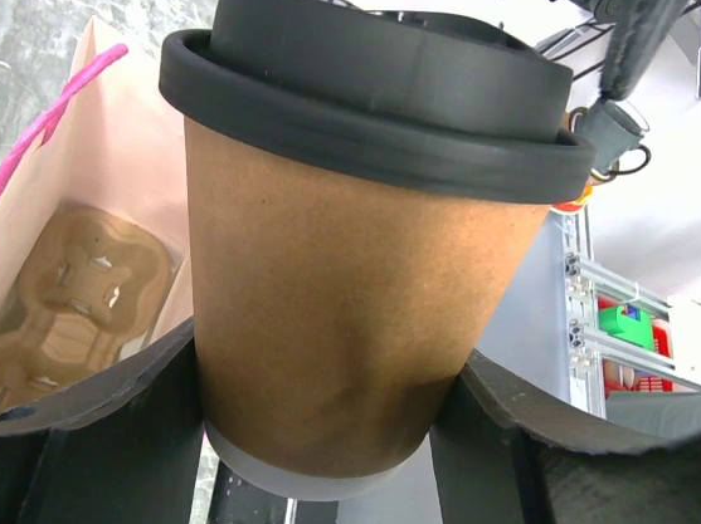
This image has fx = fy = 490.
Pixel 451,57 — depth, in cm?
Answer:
6.8 centimetres
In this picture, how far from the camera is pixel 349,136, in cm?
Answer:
6.6 centimetres
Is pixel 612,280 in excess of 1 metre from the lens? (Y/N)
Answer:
N
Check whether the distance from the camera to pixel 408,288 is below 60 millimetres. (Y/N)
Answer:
N
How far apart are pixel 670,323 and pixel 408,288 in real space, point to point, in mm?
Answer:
1019 millimetres
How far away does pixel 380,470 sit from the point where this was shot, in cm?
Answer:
11.5 centimetres
